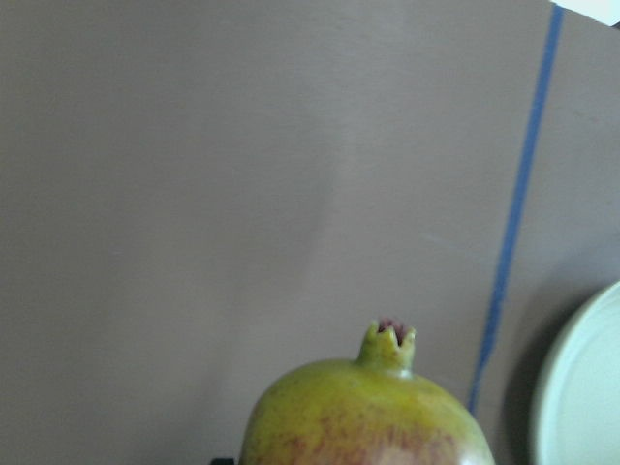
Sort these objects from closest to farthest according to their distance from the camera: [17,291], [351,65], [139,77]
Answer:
[17,291], [139,77], [351,65]

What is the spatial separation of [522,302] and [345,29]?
22.1 centimetres

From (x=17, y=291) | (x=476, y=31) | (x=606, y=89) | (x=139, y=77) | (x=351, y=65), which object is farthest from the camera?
(x=606, y=89)

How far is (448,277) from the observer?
29.9cm

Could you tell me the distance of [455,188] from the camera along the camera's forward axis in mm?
305

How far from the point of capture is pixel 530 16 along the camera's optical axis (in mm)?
330

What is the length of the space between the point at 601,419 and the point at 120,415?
0.314m

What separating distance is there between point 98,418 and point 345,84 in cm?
24.9

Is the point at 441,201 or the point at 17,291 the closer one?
the point at 17,291

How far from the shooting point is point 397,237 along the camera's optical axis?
11.57 inches

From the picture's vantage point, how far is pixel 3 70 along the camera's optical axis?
250mm

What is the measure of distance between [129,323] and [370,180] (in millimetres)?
170

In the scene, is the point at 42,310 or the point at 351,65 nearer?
the point at 42,310

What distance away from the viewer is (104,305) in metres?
0.253

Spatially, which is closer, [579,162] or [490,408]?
[490,408]

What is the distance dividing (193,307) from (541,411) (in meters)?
0.223

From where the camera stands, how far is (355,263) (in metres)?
0.286

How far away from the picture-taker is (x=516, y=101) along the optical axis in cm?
32.1

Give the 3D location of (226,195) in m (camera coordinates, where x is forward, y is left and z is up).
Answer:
(0.272, 0.052, 0.022)

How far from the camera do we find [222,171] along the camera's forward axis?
0.894ft

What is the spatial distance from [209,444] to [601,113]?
1.174 feet

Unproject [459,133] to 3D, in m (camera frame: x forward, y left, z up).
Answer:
(0.309, -0.102, 0.068)

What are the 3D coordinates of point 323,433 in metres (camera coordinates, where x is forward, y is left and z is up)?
(0.115, -0.003, -0.052)
